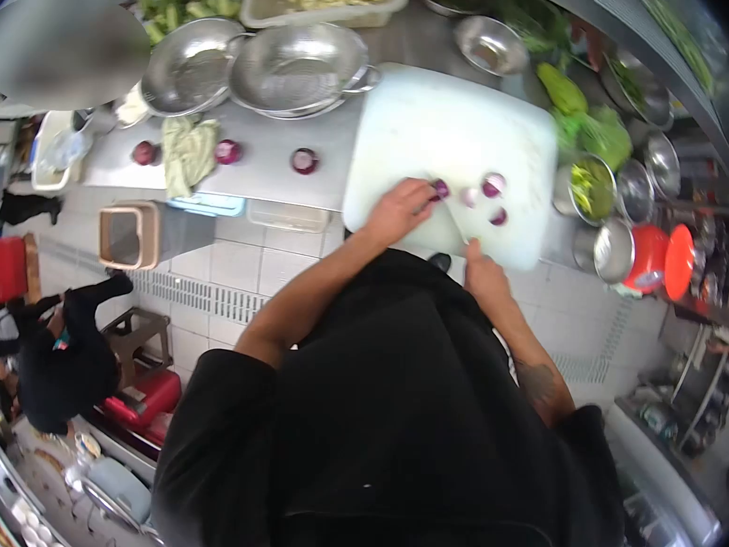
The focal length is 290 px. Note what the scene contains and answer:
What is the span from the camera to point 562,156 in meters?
0.459

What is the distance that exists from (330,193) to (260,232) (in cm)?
93.4

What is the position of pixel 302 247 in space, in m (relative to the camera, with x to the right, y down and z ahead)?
(-0.296, -0.127, 1.382)

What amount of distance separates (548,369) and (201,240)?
142.5 cm

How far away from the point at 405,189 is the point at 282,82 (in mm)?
317

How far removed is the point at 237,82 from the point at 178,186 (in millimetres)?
259

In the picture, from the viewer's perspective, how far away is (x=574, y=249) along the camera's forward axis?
1.704 feet

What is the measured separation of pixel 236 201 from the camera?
0.944 m

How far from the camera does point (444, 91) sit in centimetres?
45.4

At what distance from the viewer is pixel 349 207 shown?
508mm

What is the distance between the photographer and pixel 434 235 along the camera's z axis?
1.611 feet

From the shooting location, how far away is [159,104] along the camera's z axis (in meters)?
0.416

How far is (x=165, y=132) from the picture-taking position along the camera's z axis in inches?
18.83

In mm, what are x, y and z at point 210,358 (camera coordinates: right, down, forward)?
(-157, 87, 260)

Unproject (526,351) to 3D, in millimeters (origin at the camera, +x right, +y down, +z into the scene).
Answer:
(241, 114, 373)

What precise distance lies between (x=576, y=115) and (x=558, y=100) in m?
0.053

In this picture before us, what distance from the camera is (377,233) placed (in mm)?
452
